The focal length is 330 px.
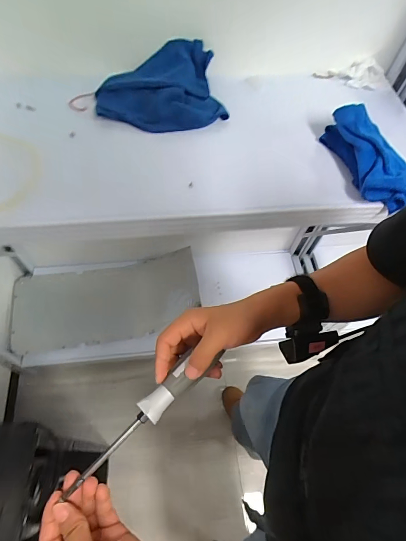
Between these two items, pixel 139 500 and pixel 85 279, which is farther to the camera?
pixel 85 279

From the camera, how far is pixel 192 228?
1.908 ft

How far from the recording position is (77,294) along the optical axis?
1302 mm

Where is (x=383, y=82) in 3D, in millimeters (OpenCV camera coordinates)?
(437, -454, 790)

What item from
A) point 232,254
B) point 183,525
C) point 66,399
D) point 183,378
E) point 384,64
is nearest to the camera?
point 183,378

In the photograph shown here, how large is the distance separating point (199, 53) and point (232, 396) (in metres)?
1.092

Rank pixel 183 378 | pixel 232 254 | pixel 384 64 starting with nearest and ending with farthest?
pixel 183 378, pixel 384 64, pixel 232 254

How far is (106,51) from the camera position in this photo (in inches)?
31.68

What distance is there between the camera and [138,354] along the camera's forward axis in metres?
1.215

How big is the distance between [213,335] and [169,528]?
3.480ft

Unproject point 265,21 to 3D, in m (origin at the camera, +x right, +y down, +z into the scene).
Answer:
(0.113, -0.451, 0.592)

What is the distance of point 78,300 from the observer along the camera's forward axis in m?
1.293

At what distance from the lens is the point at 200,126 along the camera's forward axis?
2.131 feet

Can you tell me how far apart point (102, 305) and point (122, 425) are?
451mm

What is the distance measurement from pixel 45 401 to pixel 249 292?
3.204 feet

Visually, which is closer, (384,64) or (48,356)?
(384,64)

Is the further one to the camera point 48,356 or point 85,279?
point 85,279

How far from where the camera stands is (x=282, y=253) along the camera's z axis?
147.2 centimetres

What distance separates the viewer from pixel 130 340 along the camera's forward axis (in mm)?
1211

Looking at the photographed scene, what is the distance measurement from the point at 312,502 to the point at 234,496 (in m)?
0.986

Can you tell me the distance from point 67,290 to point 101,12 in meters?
0.940

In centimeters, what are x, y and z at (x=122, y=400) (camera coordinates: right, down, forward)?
(-30.6, 49.3, 124.3)

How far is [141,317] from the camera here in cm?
127.4
